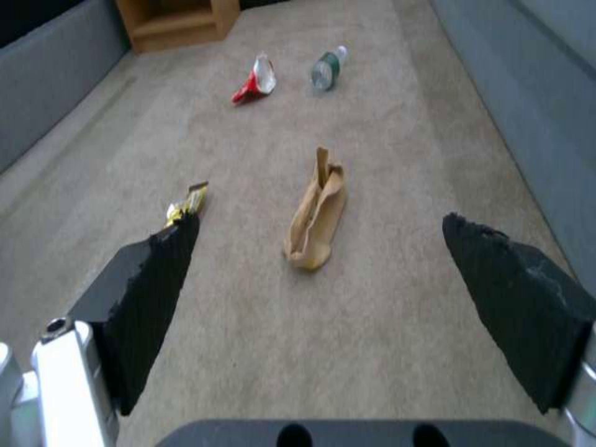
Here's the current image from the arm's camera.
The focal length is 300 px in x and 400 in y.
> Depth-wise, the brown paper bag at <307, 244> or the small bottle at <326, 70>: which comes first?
The brown paper bag.
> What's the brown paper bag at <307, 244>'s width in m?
Roughly 0.070 m.
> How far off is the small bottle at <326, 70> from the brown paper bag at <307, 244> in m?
Roughly 0.469 m.
